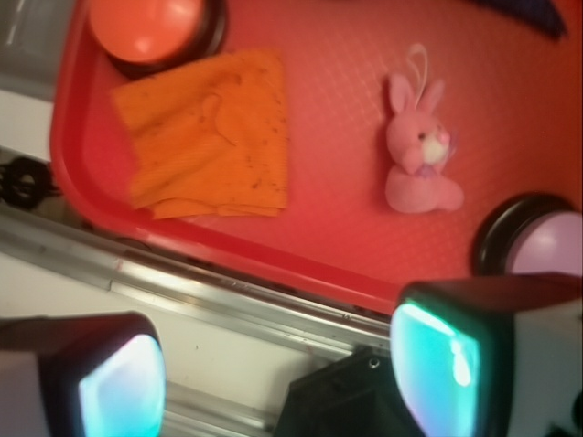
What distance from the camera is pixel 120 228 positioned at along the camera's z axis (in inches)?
7.76

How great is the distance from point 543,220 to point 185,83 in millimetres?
219

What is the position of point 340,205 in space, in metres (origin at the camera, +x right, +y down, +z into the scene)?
(0.032, -0.009, 0.200)

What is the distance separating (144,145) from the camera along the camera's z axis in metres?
0.176

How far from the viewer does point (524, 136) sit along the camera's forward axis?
190 millimetres

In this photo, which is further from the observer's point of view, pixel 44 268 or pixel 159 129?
pixel 44 268

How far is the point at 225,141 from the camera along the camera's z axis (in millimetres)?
180

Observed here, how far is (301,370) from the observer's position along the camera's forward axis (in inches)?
8.72

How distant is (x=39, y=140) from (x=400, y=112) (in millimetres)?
245

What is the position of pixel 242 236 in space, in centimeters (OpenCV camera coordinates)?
(-3.4, 1.2, 20.7)

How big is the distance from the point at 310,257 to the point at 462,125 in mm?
128

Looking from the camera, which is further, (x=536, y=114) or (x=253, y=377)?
(x=253, y=377)

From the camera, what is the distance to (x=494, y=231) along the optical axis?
0.189 metres

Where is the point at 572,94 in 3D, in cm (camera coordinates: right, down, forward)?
(18.7, -8.2, 18.4)

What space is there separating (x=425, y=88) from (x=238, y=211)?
137mm

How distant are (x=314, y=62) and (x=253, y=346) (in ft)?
0.650

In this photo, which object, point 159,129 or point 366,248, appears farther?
point 366,248

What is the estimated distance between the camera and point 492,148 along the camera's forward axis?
0.191 m

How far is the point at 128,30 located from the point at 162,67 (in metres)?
0.026

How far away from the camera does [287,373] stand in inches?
8.78

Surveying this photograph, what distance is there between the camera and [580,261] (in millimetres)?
174
